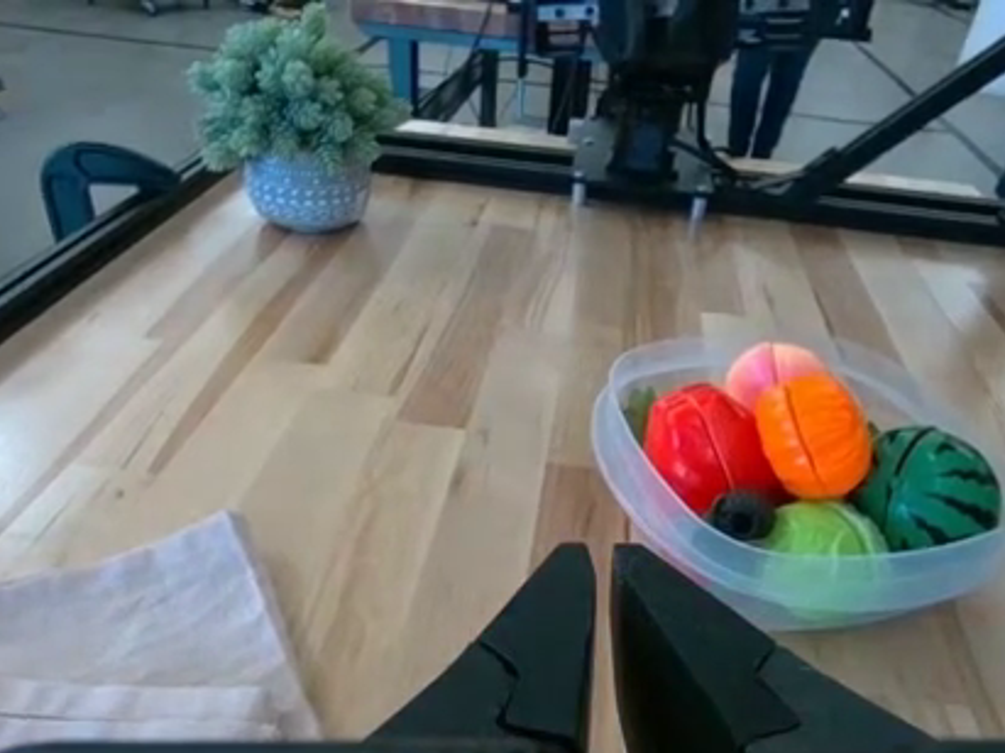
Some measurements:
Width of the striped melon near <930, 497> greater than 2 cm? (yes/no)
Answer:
Yes
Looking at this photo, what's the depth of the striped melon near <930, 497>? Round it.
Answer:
Seen from the camera, the striped melon near <930, 497> lies at a depth of 31 cm.
